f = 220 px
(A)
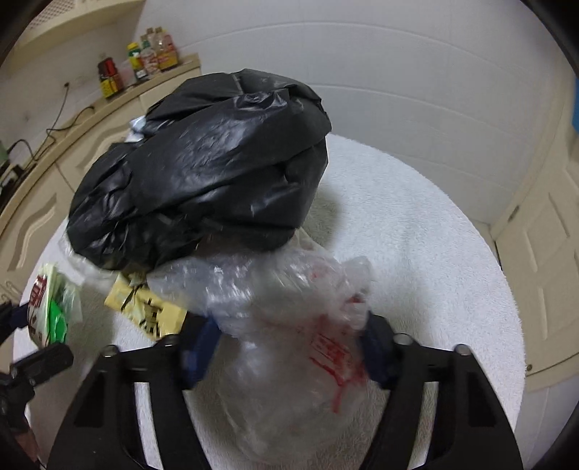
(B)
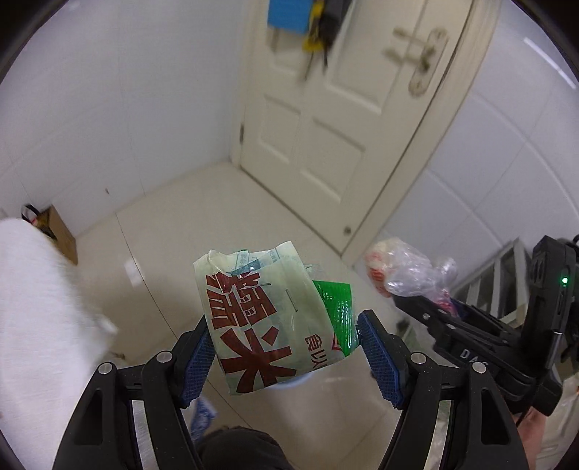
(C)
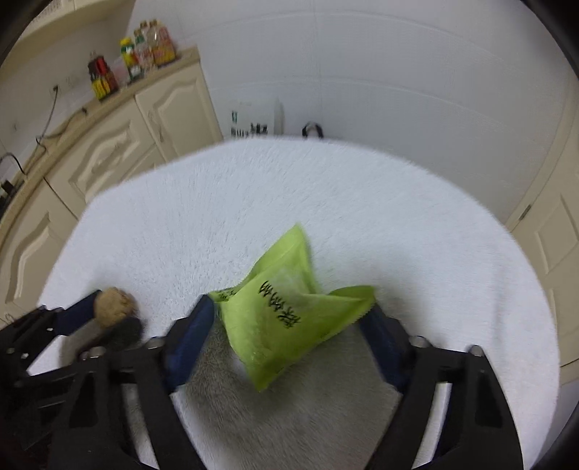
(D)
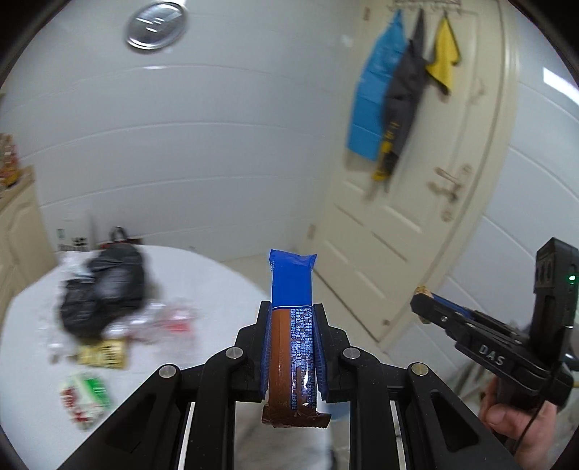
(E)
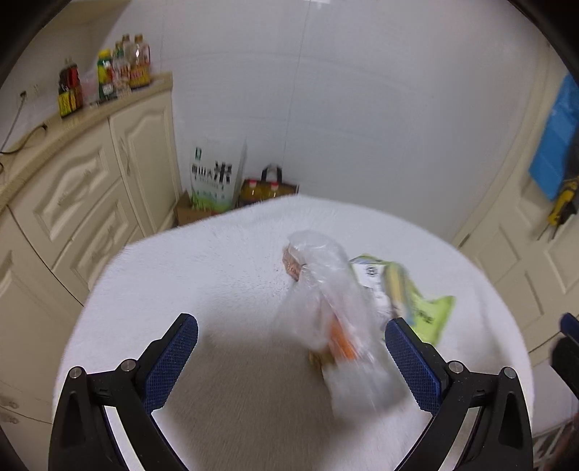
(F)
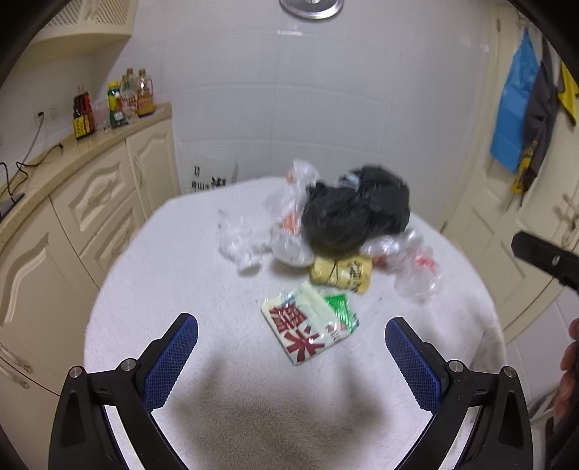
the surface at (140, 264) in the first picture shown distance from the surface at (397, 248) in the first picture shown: 15.3 cm
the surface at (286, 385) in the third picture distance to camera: 9.7 cm
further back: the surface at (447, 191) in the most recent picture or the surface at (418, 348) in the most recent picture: the surface at (447, 191) in the most recent picture
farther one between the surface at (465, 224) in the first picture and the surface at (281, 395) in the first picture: the surface at (465, 224) in the first picture
